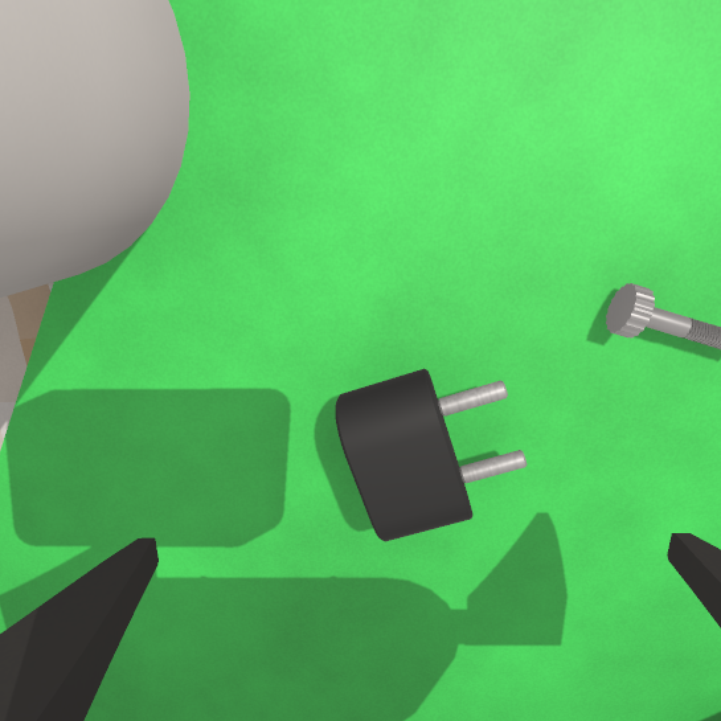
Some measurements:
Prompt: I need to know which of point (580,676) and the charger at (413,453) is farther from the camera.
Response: I'd go with point (580,676).

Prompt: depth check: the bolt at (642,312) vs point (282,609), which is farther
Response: Point (282,609) is farther.

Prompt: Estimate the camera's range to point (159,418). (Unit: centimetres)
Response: Somewhere near 14.5 cm.

